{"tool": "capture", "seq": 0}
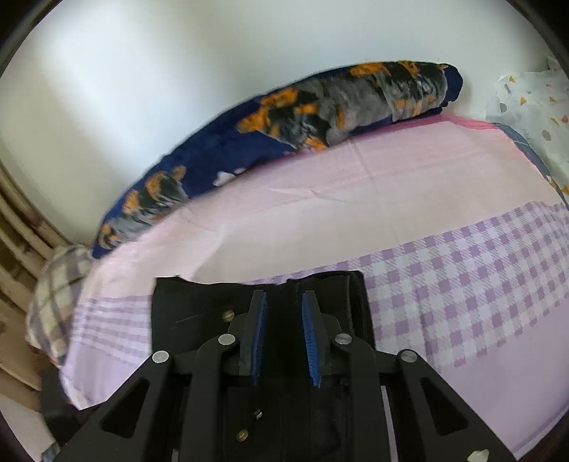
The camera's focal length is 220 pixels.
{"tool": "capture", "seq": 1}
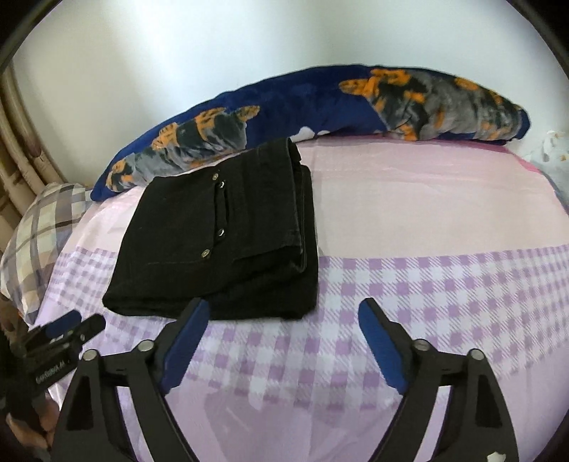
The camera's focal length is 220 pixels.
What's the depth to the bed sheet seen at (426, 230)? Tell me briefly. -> 20.2 centimeters, roughly.
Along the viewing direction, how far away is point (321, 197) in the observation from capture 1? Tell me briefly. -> It's about 26.4 centimeters away.
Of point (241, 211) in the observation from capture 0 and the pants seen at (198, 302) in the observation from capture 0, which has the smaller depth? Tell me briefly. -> The pants seen at (198, 302) in the observation from capture 0, I think.
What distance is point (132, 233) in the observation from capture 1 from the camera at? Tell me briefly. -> It's roughly 25.4 centimeters from the lens.
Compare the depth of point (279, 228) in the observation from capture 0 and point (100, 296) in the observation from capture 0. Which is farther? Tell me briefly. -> My answer is point (100, 296) in the observation from capture 0.
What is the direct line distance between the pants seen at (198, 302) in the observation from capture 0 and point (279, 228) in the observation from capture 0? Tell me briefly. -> Around 14.7 centimeters, point to point.
